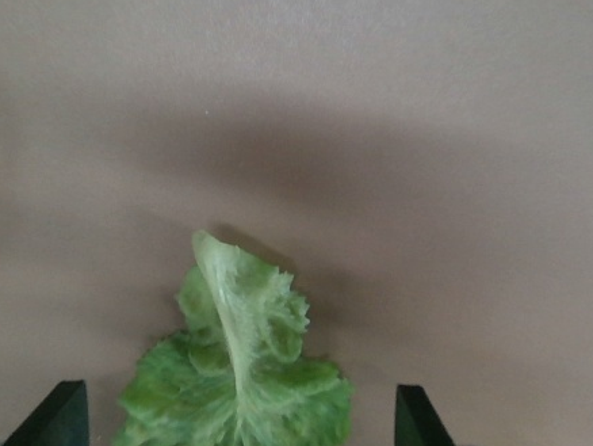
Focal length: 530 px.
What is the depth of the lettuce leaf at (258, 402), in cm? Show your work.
Actual span ≈ 11.3 cm
Edge pixels: (148, 352), (343, 441)
Span in the image = √((343 − 148)² + (441 − 352)²) = 214 px
Distance = focal length × actual span ÷ span in the image = 530 × 11.3 ÷ 214 = 28.0 cm
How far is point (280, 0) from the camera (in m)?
0.223
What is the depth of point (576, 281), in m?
0.251
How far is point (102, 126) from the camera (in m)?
0.240
